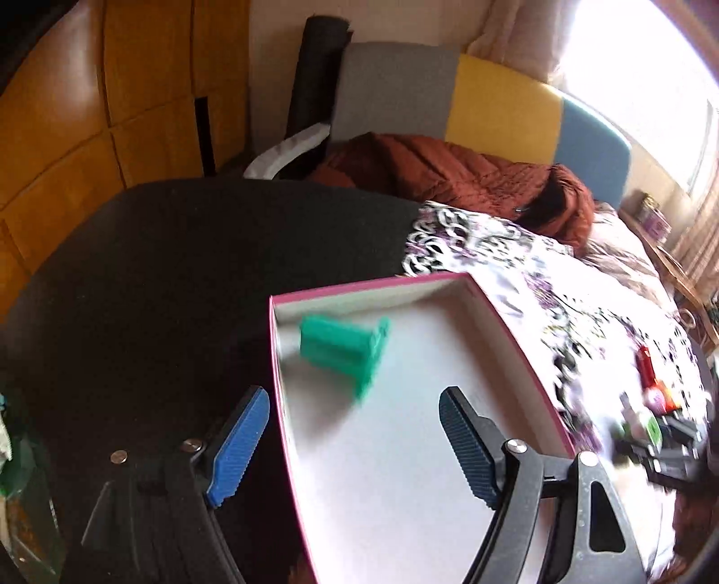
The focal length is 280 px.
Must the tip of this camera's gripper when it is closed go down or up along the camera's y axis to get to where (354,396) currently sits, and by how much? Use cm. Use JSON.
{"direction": "down", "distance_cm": 2.5}

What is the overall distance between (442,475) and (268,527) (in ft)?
0.402

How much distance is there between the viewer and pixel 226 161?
0.955 metres

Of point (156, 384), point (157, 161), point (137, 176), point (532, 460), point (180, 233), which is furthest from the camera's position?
point (157, 161)

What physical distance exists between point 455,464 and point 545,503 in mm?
98

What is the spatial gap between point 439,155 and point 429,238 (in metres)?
0.438

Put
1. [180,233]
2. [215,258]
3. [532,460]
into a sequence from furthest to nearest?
[180,233] → [215,258] → [532,460]

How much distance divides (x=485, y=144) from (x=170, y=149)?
1042 millimetres

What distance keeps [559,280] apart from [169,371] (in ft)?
1.578

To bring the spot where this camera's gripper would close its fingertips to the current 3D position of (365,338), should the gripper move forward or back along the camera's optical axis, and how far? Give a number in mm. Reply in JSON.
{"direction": "forward", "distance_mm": 54}

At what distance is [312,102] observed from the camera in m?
0.776

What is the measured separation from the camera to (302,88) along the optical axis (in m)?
0.746

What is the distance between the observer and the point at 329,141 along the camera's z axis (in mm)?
811

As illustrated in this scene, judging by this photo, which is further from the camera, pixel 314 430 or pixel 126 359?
pixel 126 359

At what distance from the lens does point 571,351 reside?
0.773ft

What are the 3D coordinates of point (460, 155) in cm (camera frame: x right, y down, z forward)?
(29.8, -44.0, 63.5)

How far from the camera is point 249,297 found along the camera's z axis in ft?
0.844

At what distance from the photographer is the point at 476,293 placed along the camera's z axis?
9.54 inches

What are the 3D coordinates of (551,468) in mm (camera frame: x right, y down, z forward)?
(62, 48, 59)

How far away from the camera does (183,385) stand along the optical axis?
19.2 cm

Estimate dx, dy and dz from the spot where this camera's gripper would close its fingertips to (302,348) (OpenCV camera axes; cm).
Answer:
(-3.6, -1.0, 6.2)

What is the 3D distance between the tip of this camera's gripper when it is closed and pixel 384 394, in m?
0.076

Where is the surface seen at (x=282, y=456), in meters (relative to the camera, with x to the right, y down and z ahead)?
(-0.048, 0.097, 0.167)

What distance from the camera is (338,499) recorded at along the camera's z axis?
0.148 m

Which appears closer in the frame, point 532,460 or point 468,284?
point 532,460

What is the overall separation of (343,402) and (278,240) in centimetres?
21.3
